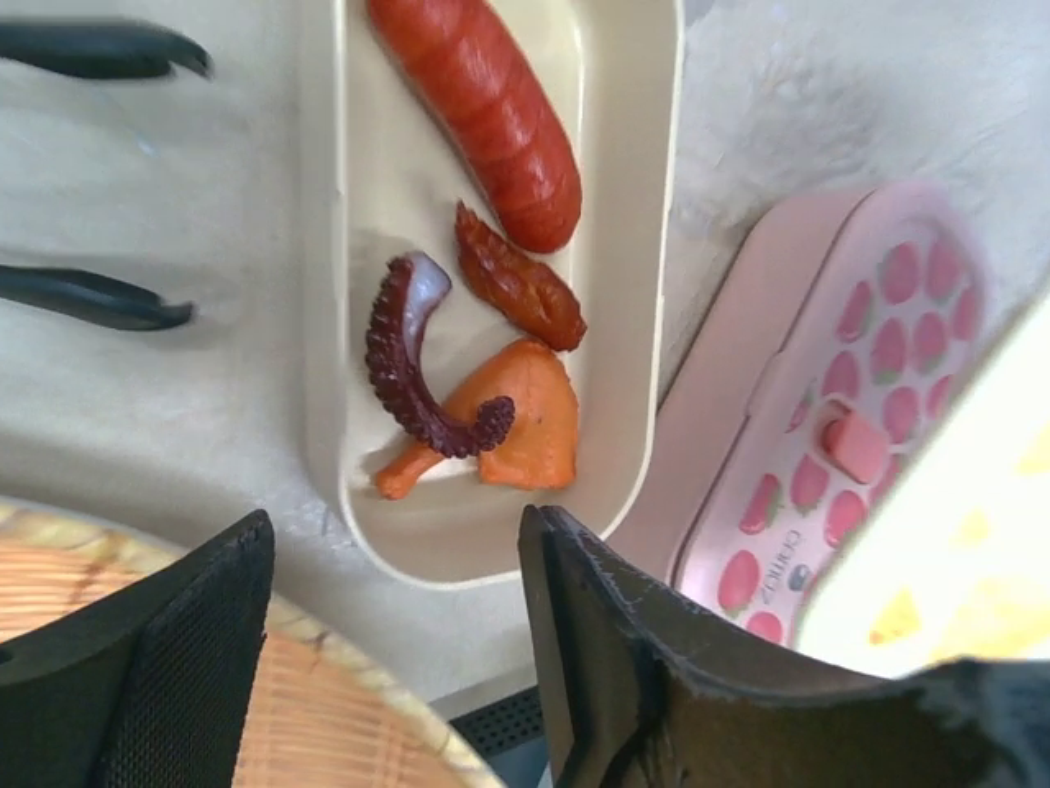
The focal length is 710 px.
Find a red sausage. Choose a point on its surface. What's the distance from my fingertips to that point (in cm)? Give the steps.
Where the fingertips would meet: pixel (409, 516), depth ~ 14.8 cm
Red sausage: pixel (448, 40), depth ~ 18.1 cm
Forward = object depth - fingertip depth = 18.1 - 14.8 = 3.3 cm
Right of the fingertips ~ 0.8 cm
Down from the fingertips ~ -11.7 cm
Distance = sqrt(forward**2 + right**2 + down**2) = sqrt(3.3**2 + 0.8**2 + (-11.7)**2) = 12.2 cm
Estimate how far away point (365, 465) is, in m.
0.223
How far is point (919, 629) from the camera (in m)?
0.155
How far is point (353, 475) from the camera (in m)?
0.221
